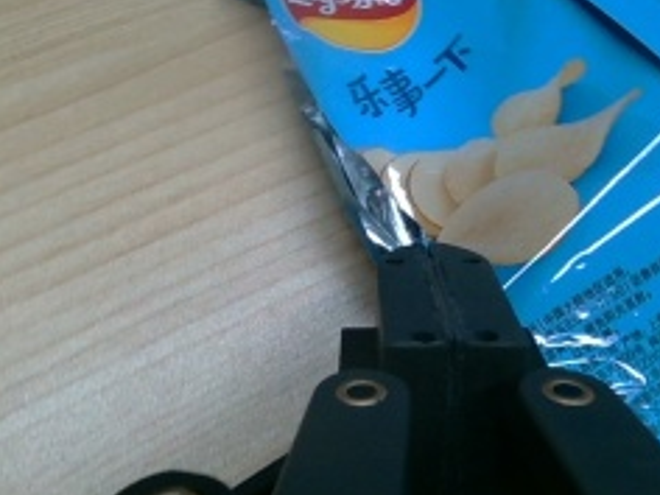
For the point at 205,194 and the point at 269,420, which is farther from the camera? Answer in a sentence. I'd go with the point at 205,194.
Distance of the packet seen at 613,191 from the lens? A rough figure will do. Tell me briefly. About 5 inches.
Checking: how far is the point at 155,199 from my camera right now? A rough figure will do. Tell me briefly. Close to 5 inches.
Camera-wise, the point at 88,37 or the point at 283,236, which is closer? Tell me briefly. The point at 283,236, by the look of it.
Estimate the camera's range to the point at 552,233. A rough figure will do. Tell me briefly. Looks like 5 inches.
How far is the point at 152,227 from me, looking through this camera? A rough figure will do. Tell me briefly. Roughly 5 inches from the viewpoint.
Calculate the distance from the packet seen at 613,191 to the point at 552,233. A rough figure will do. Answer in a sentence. I get 1 inch.
